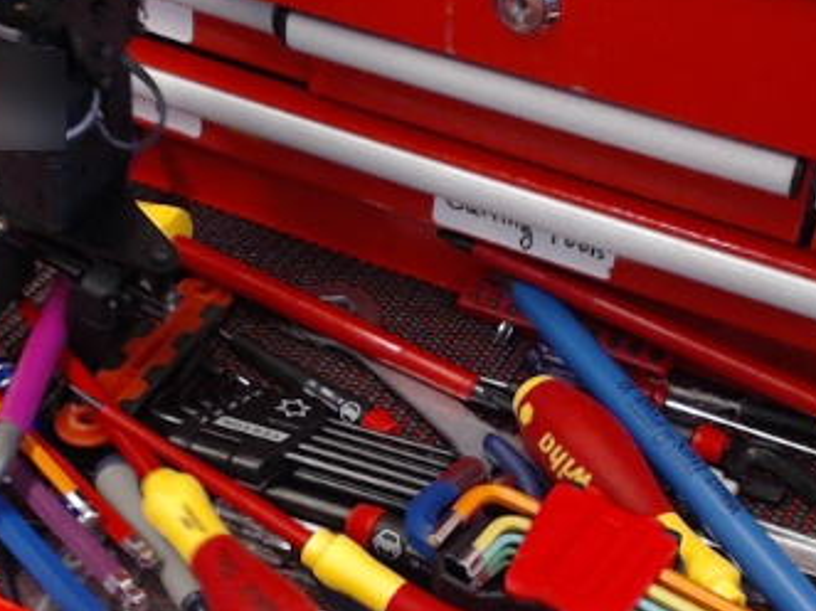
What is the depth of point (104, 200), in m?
0.490
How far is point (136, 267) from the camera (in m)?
0.479
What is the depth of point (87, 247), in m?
0.479
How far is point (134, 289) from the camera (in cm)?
49.5
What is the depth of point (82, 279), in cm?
50.4
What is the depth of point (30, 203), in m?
0.472
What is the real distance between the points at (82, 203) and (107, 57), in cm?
5.9
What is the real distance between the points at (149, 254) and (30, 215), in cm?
3.9
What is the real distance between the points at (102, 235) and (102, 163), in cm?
2.3
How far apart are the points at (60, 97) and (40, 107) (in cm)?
0.7
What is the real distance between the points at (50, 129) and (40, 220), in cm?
4.3
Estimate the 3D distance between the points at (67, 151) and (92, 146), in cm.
2.3
